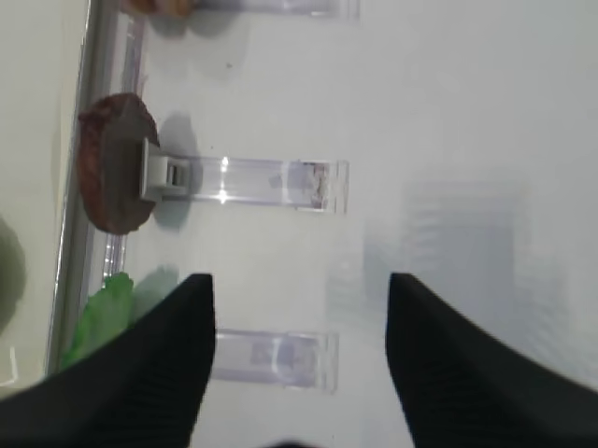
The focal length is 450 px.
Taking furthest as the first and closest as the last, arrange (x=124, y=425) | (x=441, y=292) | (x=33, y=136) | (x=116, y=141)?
1. (x=33, y=136)
2. (x=441, y=292)
3. (x=116, y=141)
4. (x=124, y=425)

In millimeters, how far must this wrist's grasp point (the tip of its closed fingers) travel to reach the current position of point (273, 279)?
219

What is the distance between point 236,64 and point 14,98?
0.18m

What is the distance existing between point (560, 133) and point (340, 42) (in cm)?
17.2

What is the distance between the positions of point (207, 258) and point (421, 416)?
26.7cm

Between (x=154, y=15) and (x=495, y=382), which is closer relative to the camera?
(x=495, y=382)

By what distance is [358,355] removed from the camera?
33.1cm

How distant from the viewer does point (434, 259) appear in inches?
13.03

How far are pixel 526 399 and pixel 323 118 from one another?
29.6 centimetres

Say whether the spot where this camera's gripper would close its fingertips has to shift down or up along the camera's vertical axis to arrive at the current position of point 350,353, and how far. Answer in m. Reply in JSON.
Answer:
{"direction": "down", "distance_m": 0.079}

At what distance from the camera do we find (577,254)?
32.4 cm

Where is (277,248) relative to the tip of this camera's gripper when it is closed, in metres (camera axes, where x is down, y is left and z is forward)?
(0.004, 0.017, 0.218)

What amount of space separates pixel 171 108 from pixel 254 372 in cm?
20.9

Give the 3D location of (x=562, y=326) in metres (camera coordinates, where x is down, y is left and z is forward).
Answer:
(0.081, -0.183, 0.322)

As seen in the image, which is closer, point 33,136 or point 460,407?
point 460,407

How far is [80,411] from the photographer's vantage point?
6.0 cm

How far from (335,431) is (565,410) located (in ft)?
0.98

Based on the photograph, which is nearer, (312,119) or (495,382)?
(495,382)

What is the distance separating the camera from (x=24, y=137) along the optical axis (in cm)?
35.8

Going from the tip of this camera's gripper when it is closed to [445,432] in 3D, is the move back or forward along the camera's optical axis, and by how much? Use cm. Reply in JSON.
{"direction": "back", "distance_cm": 4.1}

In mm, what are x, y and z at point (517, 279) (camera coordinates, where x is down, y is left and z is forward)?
(49, -153, 326)

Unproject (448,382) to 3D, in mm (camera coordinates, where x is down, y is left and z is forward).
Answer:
(30, -25, 80)

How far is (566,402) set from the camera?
2.48 inches

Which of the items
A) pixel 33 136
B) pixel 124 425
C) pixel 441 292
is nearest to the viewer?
pixel 124 425

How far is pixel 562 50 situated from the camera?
1.092ft

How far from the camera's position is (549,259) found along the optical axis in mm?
325

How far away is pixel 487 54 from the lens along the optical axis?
1.105 feet
